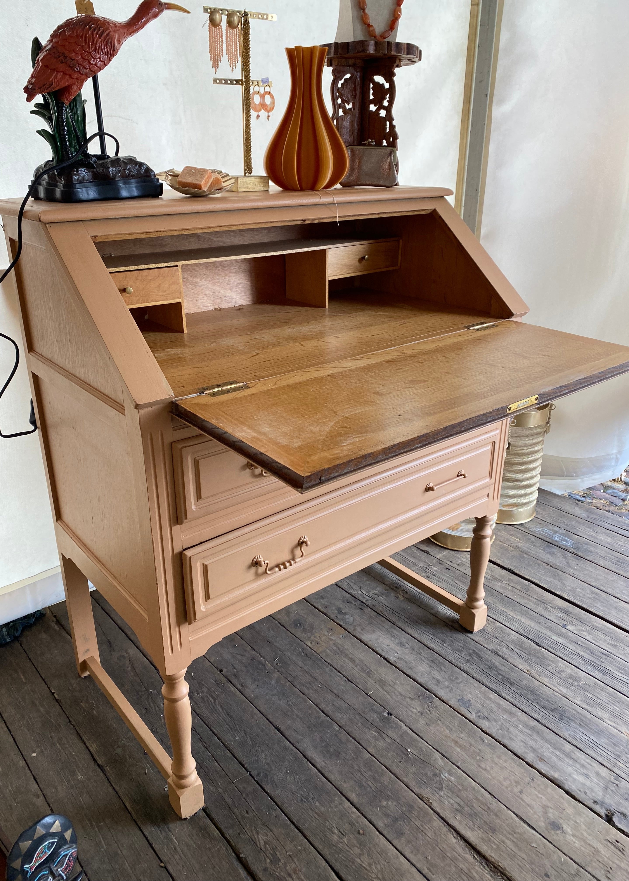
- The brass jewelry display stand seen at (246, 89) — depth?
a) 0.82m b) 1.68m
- b
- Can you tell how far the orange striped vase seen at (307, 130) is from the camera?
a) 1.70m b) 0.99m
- a
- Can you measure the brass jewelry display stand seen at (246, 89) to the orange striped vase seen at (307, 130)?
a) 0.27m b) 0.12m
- b
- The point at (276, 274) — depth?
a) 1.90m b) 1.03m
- a
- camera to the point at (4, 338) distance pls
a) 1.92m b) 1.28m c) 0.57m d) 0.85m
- a
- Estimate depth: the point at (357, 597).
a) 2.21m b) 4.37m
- a
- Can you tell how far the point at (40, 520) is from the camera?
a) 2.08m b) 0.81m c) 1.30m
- a
